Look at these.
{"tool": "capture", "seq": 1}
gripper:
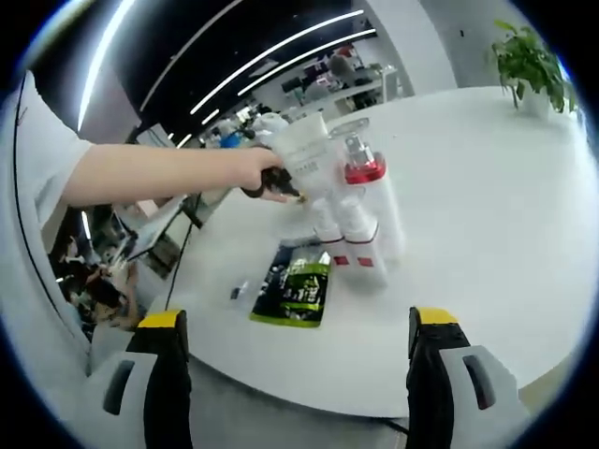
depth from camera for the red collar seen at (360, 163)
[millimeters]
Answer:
162 millimetres
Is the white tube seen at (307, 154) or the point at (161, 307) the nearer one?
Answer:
The white tube seen at (307, 154)
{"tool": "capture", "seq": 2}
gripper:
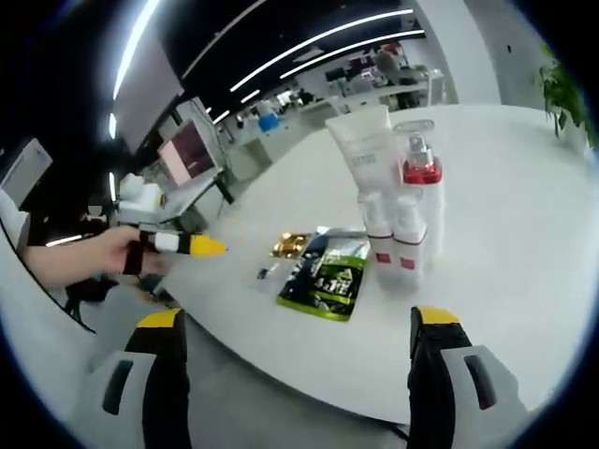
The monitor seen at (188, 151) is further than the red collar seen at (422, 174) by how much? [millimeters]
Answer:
504 millimetres
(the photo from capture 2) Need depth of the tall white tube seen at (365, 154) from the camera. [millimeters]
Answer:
170 millimetres
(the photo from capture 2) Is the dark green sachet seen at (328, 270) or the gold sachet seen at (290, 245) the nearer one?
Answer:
The dark green sachet
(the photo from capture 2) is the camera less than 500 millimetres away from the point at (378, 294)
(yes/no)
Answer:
Yes
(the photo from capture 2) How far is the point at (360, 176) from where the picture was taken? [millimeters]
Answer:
186 millimetres
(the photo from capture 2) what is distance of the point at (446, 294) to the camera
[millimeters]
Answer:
162 millimetres
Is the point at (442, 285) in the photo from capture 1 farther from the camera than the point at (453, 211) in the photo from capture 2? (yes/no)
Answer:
No
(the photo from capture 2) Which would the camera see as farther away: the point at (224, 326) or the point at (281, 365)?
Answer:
The point at (224, 326)
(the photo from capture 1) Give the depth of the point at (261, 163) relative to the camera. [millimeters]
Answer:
283 millimetres
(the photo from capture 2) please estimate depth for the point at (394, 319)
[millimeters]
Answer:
177 millimetres
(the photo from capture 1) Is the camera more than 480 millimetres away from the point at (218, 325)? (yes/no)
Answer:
No
